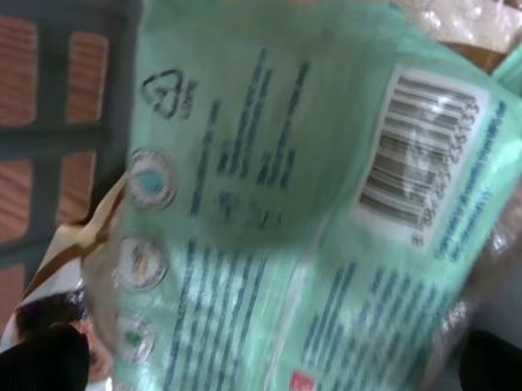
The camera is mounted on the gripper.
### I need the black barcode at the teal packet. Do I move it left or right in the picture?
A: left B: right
A

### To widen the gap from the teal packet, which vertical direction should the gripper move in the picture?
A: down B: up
A

